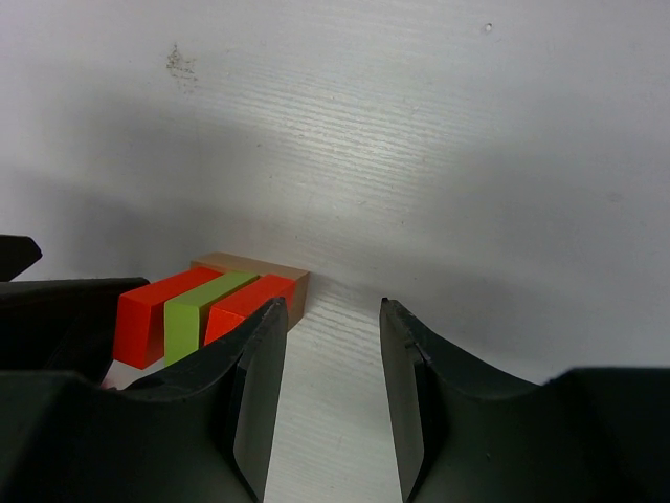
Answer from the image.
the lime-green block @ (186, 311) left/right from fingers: 4.6 cm left
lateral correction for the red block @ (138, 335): Left
